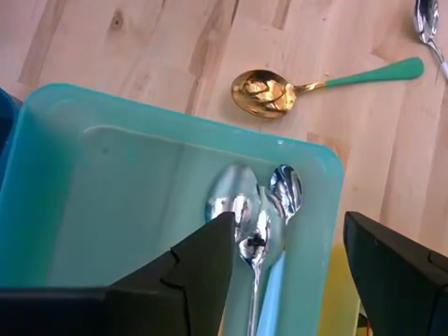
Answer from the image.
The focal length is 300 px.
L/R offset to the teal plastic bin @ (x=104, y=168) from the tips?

Probably 12.8 cm to the left.

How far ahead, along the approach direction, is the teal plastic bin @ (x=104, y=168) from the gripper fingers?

11.1 cm forward.

